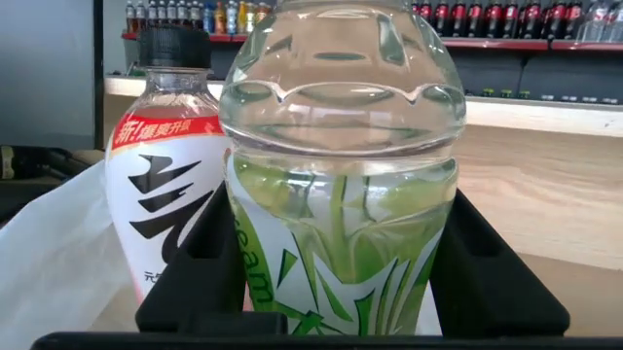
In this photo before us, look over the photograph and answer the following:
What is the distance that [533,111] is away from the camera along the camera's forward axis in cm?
24.4

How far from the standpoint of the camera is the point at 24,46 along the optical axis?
0.335 metres

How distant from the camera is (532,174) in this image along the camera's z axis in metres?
0.351

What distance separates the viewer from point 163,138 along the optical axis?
0.120 m

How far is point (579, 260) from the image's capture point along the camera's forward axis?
35.9 centimetres

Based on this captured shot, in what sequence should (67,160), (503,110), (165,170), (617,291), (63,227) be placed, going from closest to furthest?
(165,170) < (63,227) < (503,110) < (617,291) < (67,160)

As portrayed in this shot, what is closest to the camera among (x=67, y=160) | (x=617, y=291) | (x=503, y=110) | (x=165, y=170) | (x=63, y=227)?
(x=165, y=170)

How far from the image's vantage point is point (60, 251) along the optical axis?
0.601 feet

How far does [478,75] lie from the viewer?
5.089ft

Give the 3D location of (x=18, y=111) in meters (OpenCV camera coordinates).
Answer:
(-0.319, -0.068, 0.343)

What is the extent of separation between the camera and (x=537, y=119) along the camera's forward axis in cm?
24.5

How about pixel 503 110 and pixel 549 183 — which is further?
pixel 549 183

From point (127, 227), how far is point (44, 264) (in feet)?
0.304

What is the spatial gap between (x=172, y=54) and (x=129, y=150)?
42 millimetres

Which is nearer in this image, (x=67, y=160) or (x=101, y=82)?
(x=101, y=82)

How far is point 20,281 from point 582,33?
1853 mm

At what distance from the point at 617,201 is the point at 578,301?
12.3cm

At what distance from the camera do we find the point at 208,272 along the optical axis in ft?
0.248

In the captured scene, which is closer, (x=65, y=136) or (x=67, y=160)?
(x=65, y=136)

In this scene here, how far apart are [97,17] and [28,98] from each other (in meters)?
0.116

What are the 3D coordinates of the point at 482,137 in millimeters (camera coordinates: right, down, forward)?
(191, -40, 351)

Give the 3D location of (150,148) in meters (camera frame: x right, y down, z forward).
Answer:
(-0.060, -0.009, 0.119)
